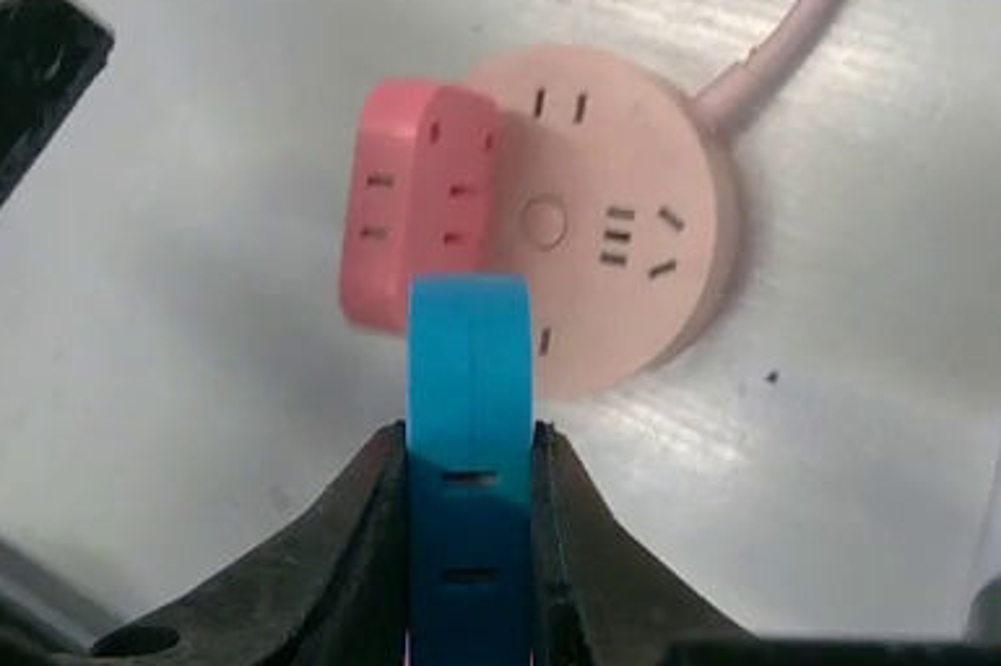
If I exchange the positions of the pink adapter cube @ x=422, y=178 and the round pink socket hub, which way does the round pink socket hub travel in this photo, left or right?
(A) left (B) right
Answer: (A)
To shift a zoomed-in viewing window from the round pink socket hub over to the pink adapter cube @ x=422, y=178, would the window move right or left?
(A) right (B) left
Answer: (B)
